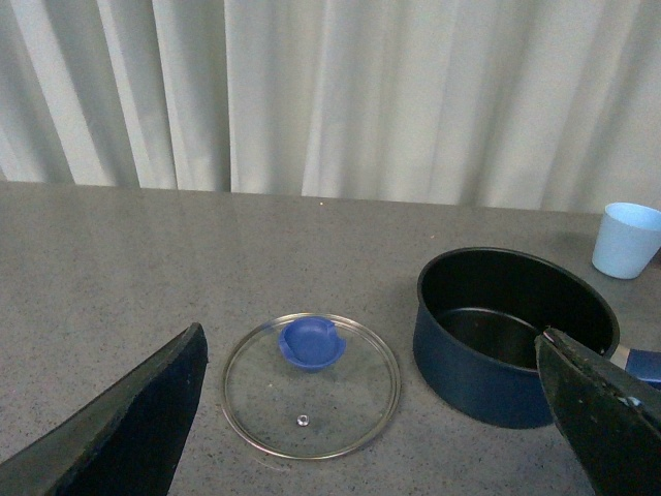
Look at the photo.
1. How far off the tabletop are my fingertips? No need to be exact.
24 cm
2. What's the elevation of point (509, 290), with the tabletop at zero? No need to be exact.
4 cm
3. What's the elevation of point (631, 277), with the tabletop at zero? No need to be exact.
0 cm
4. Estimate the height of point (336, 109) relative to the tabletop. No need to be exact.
16 cm
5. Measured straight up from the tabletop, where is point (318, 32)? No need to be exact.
27 cm
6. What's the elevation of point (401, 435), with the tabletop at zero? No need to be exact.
0 cm
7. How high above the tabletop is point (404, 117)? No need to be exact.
15 cm
